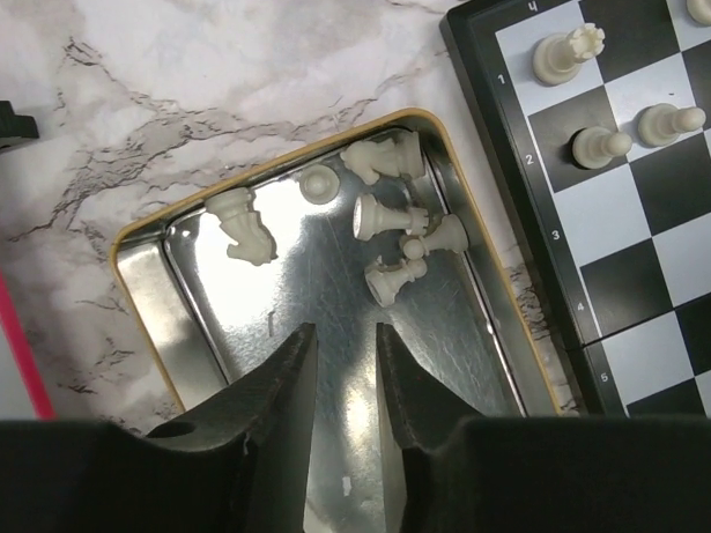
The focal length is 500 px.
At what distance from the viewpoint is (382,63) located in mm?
201

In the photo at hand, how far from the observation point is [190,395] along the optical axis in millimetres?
208

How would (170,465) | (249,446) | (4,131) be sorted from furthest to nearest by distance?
(4,131) → (249,446) → (170,465)

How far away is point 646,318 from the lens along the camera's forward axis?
20.2cm

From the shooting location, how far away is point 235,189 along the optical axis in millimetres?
189

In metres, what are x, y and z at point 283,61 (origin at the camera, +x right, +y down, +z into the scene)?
(-0.028, -0.081, 0.200)

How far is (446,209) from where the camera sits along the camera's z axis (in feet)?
0.676

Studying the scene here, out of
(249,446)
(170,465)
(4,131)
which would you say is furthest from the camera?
(4,131)

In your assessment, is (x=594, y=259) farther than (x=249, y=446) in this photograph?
Yes

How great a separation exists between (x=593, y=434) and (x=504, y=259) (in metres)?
0.188

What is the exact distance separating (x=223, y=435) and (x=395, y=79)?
0.553 feet

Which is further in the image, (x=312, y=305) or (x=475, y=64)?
(x=312, y=305)

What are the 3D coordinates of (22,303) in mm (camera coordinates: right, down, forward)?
(-140, 16, 212)

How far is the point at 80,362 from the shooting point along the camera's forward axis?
21.7cm

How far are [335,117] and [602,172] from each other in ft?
0.354

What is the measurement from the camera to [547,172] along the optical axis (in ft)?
0.631

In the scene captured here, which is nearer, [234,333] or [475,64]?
[475,64]

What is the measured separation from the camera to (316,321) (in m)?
0.215

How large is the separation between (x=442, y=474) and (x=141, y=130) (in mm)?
198

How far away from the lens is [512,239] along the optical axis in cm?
21.2

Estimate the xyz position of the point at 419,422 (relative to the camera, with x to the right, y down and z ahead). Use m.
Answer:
(0.010, 0.024, 0.076)

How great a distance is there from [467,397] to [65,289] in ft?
0.585

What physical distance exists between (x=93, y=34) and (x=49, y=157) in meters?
0.052
